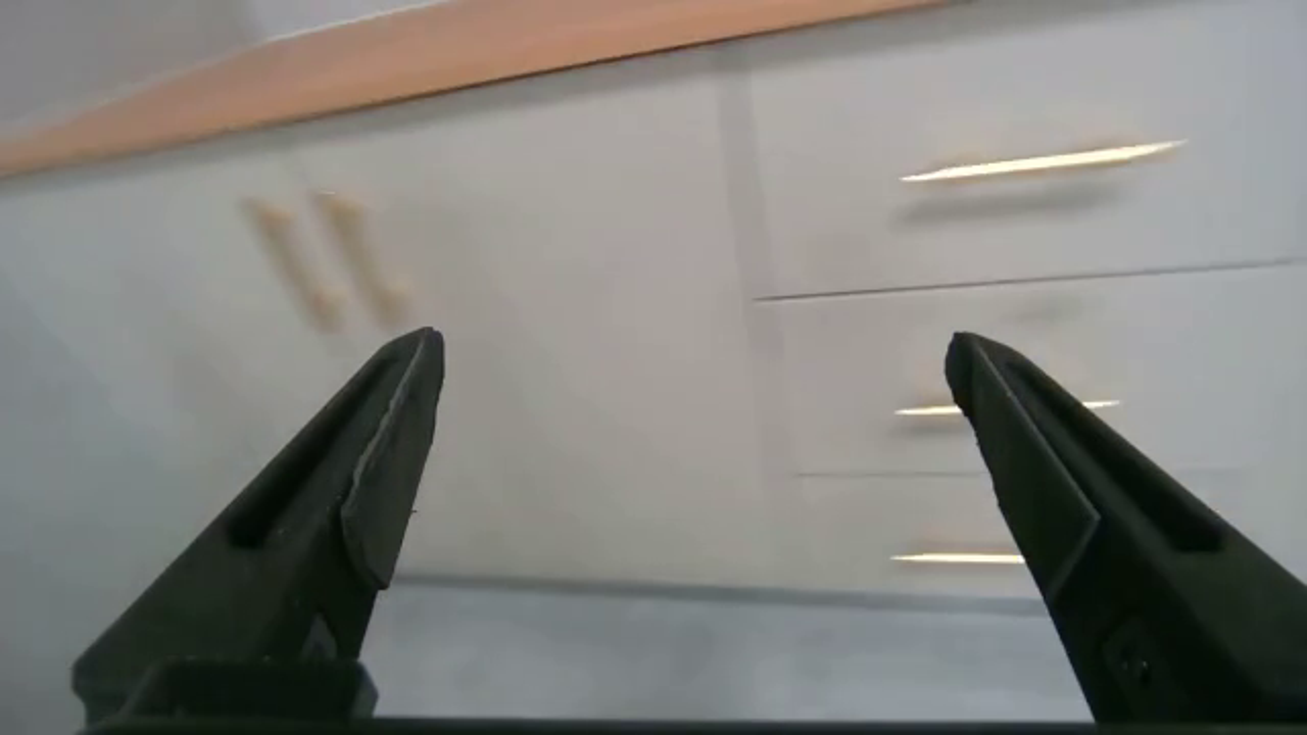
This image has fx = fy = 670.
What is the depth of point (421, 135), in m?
0.564
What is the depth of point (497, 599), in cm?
102.2
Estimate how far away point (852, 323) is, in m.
0.622
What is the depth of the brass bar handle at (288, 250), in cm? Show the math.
Actual size: about 15.4 cm
Edges: (256, 198), (338, 330)
Apparent size = sqrt((338 - 256)^2 + (330 - 198)^2) = 155 px
Depth = focal length * actual size / apparent size = 670 * 15.4 / 155 = 66.6 cm
